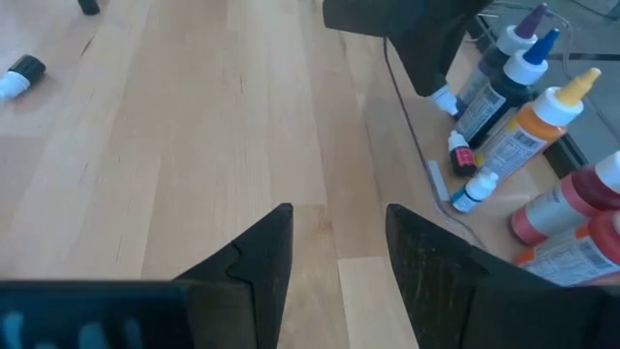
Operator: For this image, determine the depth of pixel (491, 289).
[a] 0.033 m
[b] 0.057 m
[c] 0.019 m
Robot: [b] 0.057 m
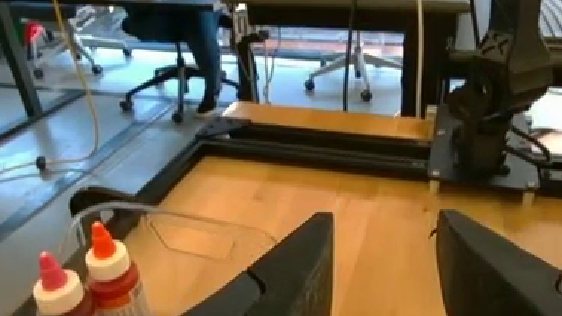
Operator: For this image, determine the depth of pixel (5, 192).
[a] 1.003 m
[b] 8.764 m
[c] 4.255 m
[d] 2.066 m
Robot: [d] 2.066 m
